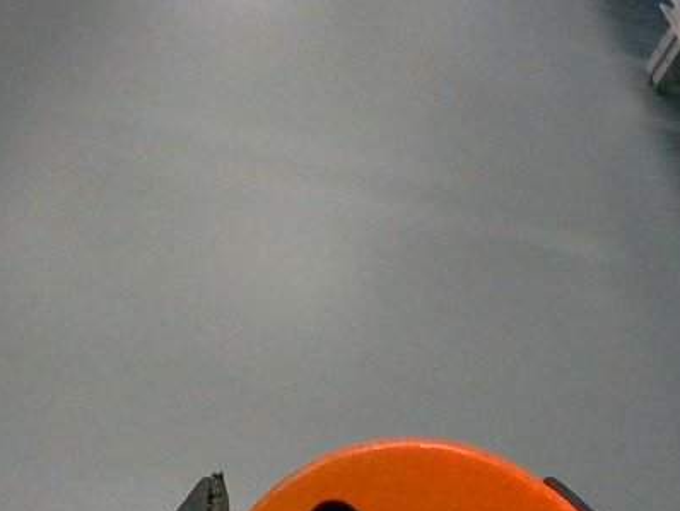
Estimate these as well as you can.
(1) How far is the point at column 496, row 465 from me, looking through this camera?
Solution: Approximately 2.7 inches
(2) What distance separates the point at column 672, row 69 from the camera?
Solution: Approximately 90.8 inches
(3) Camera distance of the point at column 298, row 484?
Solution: Approximately 2.6 inches
